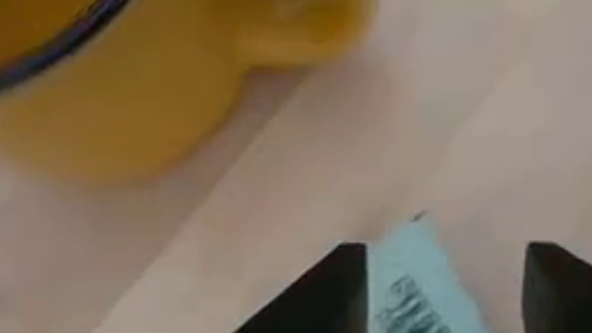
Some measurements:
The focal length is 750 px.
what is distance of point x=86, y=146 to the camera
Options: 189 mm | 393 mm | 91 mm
189 mm
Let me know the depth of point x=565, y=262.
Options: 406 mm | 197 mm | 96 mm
96 mm
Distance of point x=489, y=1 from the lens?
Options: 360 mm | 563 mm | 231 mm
231 mm
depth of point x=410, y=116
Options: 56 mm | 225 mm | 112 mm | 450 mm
225 mm
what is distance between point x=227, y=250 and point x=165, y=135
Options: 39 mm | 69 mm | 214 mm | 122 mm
39 mm
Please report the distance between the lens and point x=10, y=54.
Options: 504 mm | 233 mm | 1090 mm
233 mm
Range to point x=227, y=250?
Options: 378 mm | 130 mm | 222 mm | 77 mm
222 mm
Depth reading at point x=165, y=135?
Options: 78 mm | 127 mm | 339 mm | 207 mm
207 mm
